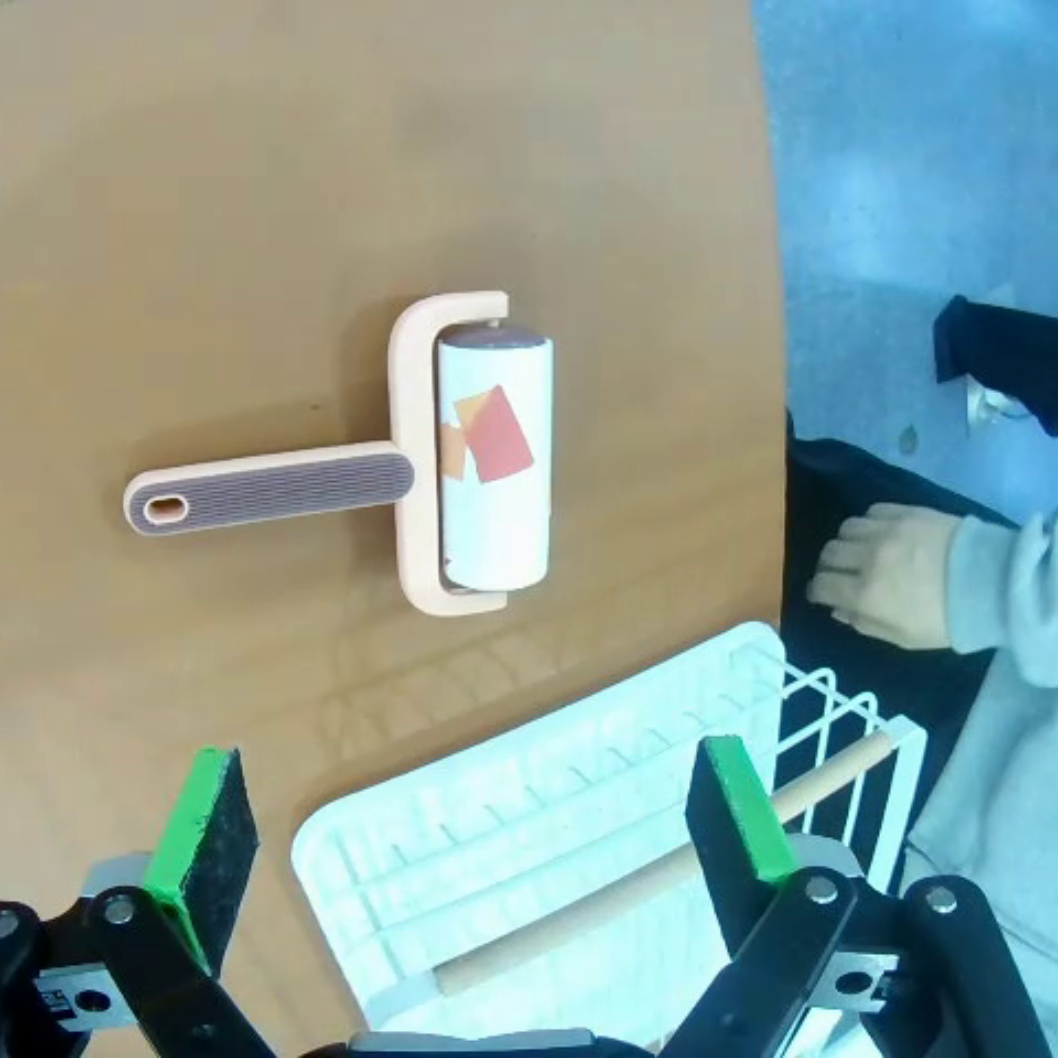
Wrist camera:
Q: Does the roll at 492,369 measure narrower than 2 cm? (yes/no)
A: no
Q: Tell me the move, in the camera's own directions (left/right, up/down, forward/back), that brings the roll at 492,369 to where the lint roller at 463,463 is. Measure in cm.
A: 1.0 cm left, 3.3 cm down, 1.8 cm forward
